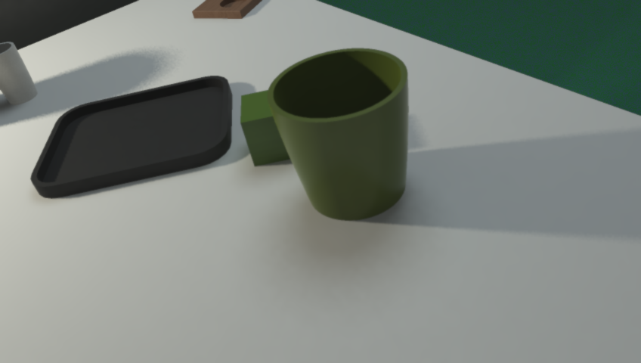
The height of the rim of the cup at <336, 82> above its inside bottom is 0.073 m.
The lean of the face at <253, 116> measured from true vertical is 89 degrees.
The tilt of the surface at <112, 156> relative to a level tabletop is 0 degrees.
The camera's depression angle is 38 degrees.
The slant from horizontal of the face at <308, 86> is 85 degrees.
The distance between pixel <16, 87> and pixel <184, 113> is 0.198 m.
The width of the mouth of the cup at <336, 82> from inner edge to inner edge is 0.075 m.
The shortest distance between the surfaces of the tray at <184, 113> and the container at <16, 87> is 0.088 m.
